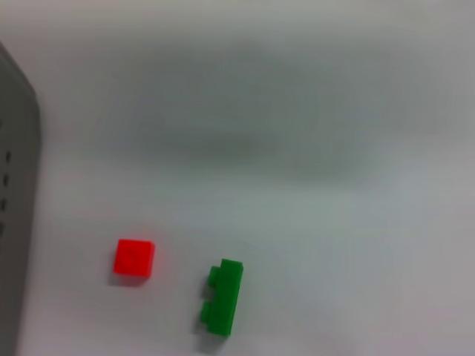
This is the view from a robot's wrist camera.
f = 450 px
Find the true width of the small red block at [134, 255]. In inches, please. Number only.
0.7
